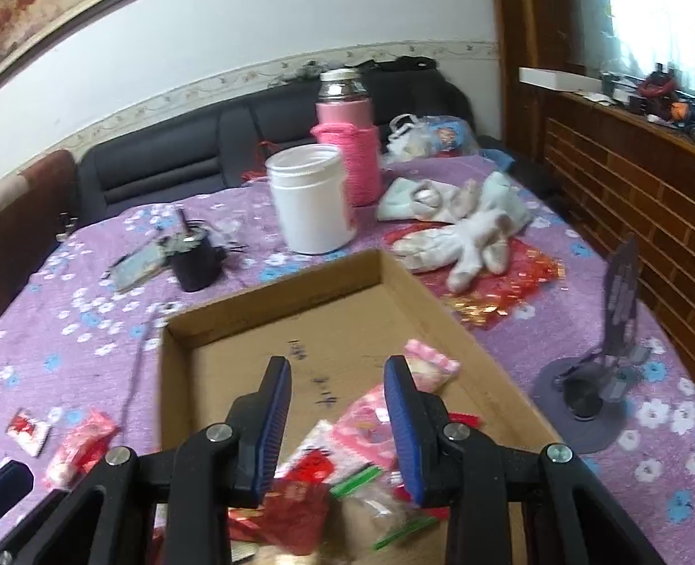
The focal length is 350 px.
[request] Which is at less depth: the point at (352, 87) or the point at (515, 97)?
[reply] The nearer one is the point at (352, 87).
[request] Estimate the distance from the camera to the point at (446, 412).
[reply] Its depth is about 9 cm.
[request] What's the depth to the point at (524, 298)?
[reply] 28 cm.
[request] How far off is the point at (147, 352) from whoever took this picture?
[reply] Roughly 29 cm from the viewpoint.
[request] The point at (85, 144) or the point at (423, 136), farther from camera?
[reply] It would be the point at (85, 144).
